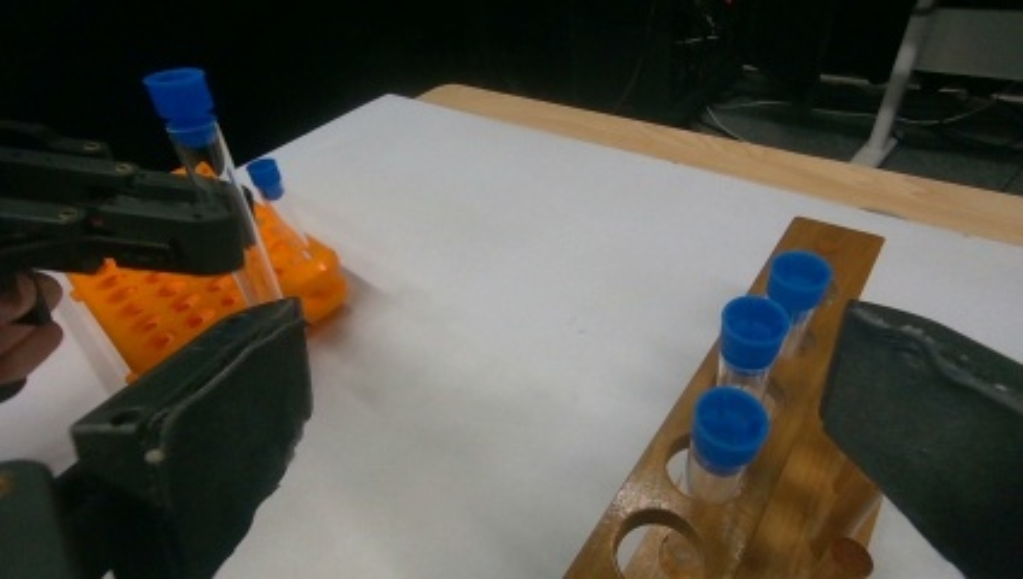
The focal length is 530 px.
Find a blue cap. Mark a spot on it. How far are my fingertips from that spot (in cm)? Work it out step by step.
Where the fingertips would meet: pixel (552, 319), depth ≈ 11.2 cm
Blue cap: pixel (729, 420), depth ≈ 12.1 cm
Ahead = object depth − fingertip depth = 12.1 − 11.2 = 0.9 cm
Right of the fingertips ≈ 4.2 cm
Down from the fingertips ≈ 2.4 cm
Straight-line distance = √(ahead² + right² + down²) = √(0.9² + 4.2² + 2.4²) = 4.9 cm
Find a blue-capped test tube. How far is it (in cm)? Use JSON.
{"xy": [179, 90], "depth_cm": 15.4}
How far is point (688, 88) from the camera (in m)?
1.743
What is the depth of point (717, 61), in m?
1.825
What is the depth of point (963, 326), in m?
0.277
